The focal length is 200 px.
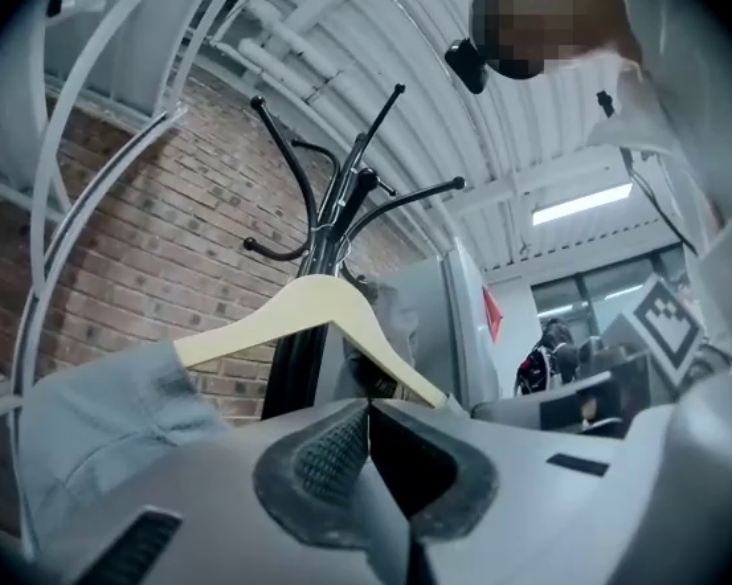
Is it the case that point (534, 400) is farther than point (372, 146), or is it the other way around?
point (372, 146)

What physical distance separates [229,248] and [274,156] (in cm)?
59.8

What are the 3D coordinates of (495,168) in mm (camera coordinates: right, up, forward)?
(1206, 1168, 1514)

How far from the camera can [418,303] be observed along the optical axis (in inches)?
19.44

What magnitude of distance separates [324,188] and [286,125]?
19.54 inches

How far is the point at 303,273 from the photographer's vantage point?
0.244 m

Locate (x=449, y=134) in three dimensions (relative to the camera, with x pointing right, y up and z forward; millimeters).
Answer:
(665, 1276, 1304)

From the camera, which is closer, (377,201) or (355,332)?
(355,332)

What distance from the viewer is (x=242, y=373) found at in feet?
1.810

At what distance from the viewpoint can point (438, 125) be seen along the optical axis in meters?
1.244

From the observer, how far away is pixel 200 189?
561 millimetres

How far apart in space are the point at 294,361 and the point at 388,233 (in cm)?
157.3

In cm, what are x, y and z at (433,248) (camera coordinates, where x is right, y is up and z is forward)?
(74.7, 49.6, 213.1)

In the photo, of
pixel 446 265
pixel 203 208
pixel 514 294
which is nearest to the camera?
pixel 446 265

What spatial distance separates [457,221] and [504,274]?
1530 millimetres

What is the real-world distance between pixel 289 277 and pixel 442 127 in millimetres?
1602

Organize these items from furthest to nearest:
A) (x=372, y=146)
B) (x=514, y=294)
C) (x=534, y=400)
(x=514, y=294)
(x=372, y=146)
(x=534, y=400)

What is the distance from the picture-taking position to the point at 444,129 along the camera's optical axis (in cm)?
127.0

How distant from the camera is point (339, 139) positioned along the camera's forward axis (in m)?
1.048

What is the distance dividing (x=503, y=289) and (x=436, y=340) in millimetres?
3036

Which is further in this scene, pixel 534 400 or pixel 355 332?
pixel 355 332

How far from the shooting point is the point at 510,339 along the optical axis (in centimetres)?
243.5

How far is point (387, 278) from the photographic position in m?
0.590
